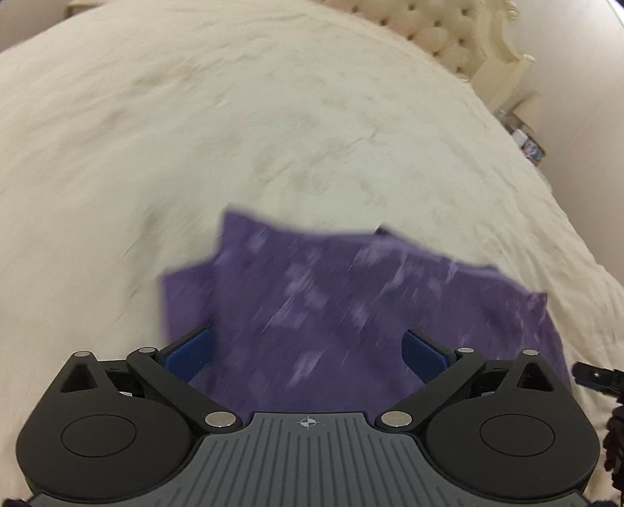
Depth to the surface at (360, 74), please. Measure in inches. It's about 25.6 inches away.
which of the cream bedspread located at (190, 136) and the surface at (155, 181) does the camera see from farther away The cream bedspread located at (190, 136) is further.
